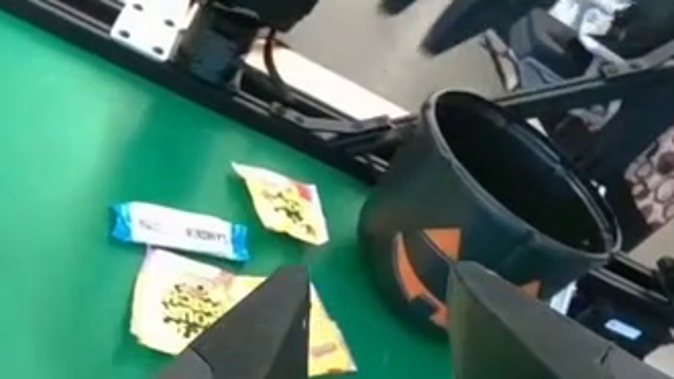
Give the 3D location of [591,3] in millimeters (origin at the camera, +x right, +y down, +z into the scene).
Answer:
(1228, -900, 3180)

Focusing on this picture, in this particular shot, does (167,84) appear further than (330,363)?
Yes

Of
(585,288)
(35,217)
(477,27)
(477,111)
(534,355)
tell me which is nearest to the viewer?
(534,355)

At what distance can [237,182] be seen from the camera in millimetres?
517

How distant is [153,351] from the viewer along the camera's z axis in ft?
1.210

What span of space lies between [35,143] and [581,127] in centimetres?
45.4

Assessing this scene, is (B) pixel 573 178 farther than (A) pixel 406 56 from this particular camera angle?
No

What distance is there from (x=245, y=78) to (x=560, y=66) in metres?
2.299

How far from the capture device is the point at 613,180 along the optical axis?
2.039ft

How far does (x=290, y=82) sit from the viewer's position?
66.2cm

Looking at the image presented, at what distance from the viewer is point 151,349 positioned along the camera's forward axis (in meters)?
0.369

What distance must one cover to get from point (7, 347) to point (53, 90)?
0.220 meters

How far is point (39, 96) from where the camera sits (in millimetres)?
466

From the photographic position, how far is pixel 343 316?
473 millimetres

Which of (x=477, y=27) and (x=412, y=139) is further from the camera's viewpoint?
(x=412, y=139)

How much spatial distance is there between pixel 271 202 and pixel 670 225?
271.3 cm

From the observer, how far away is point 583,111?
1.948ft

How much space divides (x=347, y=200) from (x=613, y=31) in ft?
8.500

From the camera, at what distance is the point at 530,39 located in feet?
8.974

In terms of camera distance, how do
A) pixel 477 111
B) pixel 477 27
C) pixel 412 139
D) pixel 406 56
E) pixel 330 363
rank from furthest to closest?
pixel 406 56, pixel 477 111, pixel 412 139, pixel 330 363, pixel 477 27

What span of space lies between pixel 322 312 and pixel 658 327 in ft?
1.568

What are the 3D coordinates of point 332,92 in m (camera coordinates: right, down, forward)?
(-0.004, -0.103, 0.699)

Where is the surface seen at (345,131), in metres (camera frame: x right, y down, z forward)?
(0.007, -0.053, 0.605)
